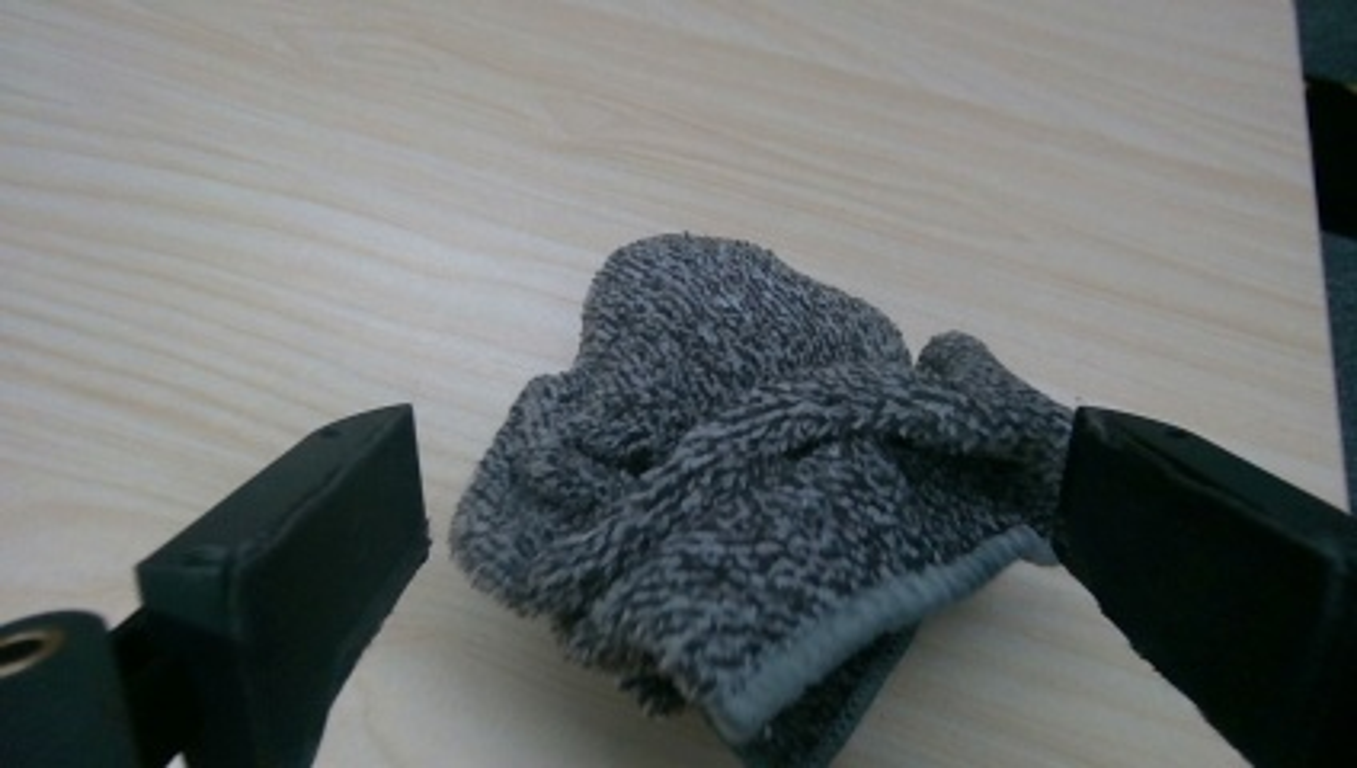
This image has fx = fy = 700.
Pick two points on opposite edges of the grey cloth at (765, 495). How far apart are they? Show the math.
True size ≈ 7.1 cm
Edges: (570, 370), (939, 607)
Apparent size = √((939 − 570)² + (607 − 370)²) = 439 px
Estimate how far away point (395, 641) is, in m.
0.155
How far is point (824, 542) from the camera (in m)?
0.091
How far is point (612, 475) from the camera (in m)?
0.112
